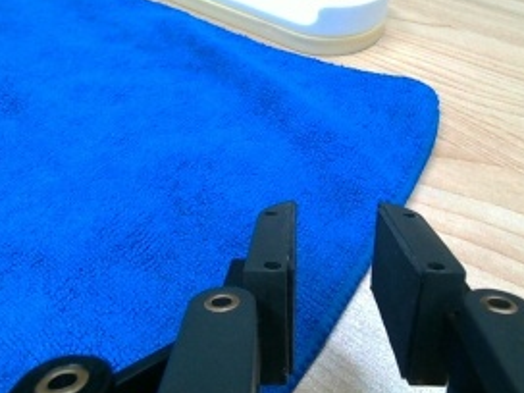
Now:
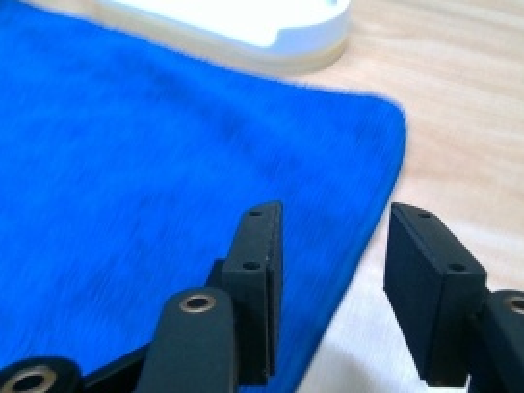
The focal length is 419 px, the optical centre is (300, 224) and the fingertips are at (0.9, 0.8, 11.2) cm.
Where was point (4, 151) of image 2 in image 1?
[50, 108]
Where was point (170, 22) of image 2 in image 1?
out of view
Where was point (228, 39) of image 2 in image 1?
[269, 16]
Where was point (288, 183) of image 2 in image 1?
[321, 157]
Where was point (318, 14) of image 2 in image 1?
out of view
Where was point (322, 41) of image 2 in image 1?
[362, 23]
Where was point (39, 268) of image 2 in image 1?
[81, 219]
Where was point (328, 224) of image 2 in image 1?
[359, 198]
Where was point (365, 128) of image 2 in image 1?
[399, 109]
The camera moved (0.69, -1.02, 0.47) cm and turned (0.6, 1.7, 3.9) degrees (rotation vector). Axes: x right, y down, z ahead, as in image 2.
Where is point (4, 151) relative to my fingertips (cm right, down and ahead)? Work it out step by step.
In image 1: (50, 108)
Lens distortion: small
Without the rotation = (50, 108) rotated by (-0.6, -1.7, -3.9) degrees = (26, 129)
Shift in x = 26 − 4 = 22 px
Pixels from centre = 26 − 300 = -274 px
Depth = (focal length × move right − pixels from centre × move ahead) / shift = (419 × 0.69 − (-274) × 0.47) / 22 = (289.11 − (-128.78)) / 22 = 417.89 / 22 = 19.0 cm
Right of the camera ≈ -13.6 cm
Down from the camera ≈ -3.4 cm
Offset = (right, down, depth) − fingertips = (-13.6, -3.4, 19.0) − (0.9, 0.8, 11.2) = (-14.5, -4.2, 7.8) cm
Between the fingers? no
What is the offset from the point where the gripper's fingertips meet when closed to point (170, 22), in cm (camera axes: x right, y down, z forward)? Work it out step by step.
In image 1: out of view, so can't triangulate
Estimated depth ≈ 22.9 cm
Right of the camera ≈ -7.2 cm
Down from the camera ≈ -11.2 cm
Offset = (right, down, depth) − fingertips = (-7.2, -11.2, 22.9) − (0.9, 0.8, 11.2) = (-8.1, -12.0, 11.7) cm
Between the fingers? no
